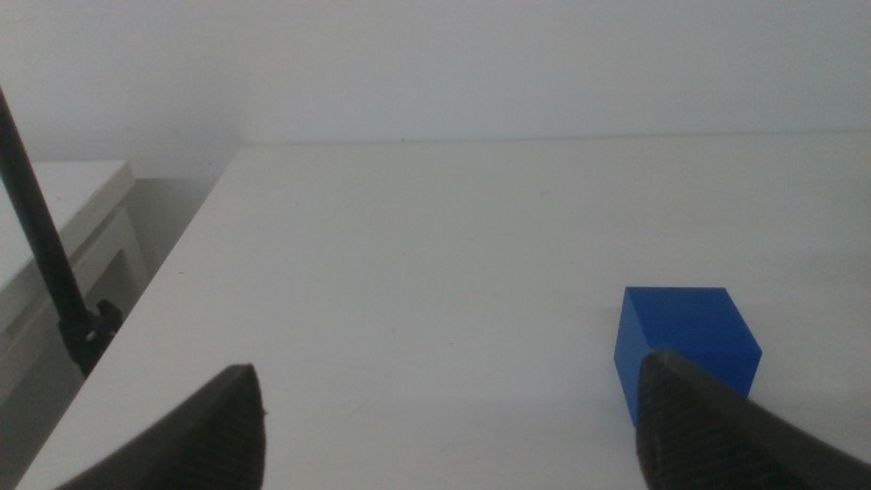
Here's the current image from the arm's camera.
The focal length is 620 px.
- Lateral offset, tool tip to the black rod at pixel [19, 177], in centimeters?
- left 27.4 cm
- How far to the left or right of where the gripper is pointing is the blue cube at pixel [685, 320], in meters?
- right 0.117 m
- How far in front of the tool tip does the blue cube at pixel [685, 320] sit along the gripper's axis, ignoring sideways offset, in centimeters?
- around 16.5 cm
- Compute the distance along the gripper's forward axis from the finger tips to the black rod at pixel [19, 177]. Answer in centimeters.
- around 29.2 cm
